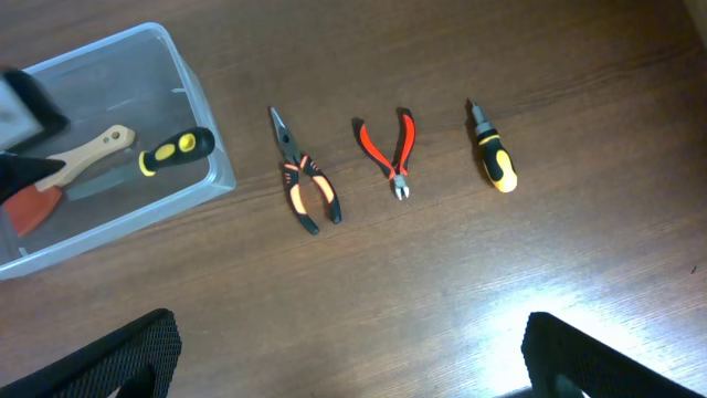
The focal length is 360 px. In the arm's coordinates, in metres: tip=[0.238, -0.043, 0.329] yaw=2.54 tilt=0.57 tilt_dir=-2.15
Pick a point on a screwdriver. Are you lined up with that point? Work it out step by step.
Screwdriver: pixel (499, 167)
Spot straight below the gripper: (355, 266)
Gap right in the picture ≈ 0.169 m
Gap up in the picture ≈ 0.117 m
Picture right, in the arm's axes = (cos(yaw), sin(yaw)) = (cos(2.54), sin(2.54)) = (-0.824, 0.566)
Picture up, in the arm's axes = (-sin(yaw), cos(yaw)) = (-0.566, -0.824)
Move = gap right · picture right + gap up · picture up = 0.169 · (-0.824, 0.566) + 0.117 · (-0.566, -0.824) = (-0.205, -0.001) m
Goal = tip + move = (0.238, -0.043) + (-0.205, -0.001) = (0.033, -0.044) m
Length of the move = √((-0.205)² + (-0.001)²) = 0.205 m
Lined up (within 0.02 m)? 0.205 ≥ 0.02, so no
